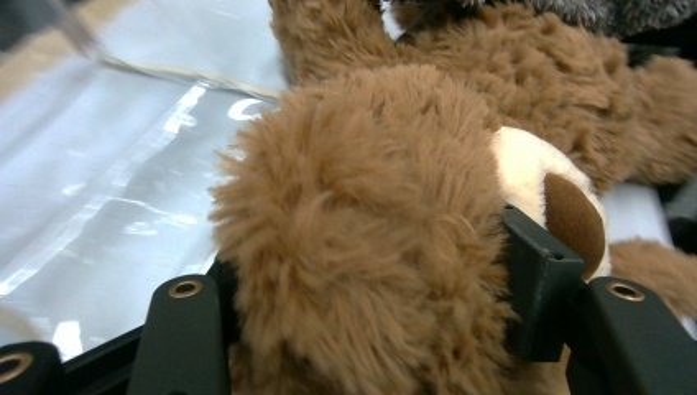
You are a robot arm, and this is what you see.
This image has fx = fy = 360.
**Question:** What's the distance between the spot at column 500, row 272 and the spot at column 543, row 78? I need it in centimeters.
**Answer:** 13.8 centimeters

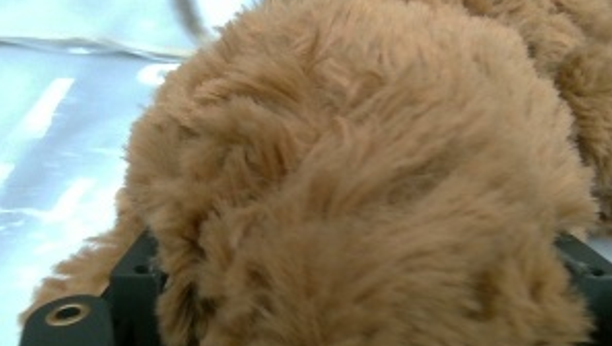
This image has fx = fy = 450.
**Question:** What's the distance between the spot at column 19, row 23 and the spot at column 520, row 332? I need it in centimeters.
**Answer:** 35.9 centimeters

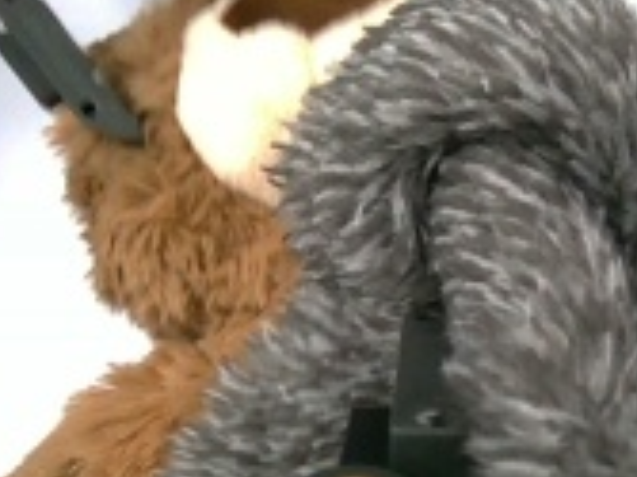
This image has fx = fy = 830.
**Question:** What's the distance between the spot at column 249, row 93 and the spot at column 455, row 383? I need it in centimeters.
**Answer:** 9.6 centimeters

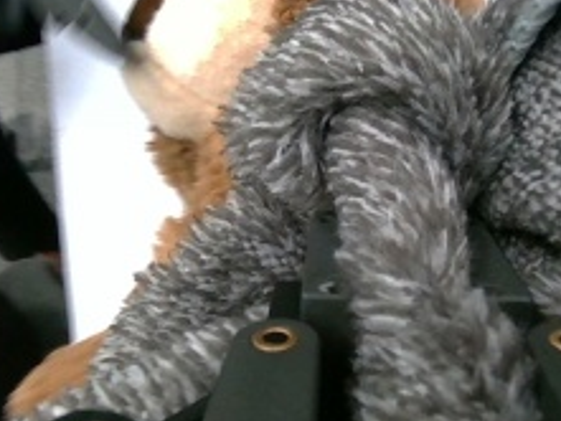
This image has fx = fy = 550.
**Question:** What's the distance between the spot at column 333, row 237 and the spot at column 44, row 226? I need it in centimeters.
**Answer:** 49.2 centimeters

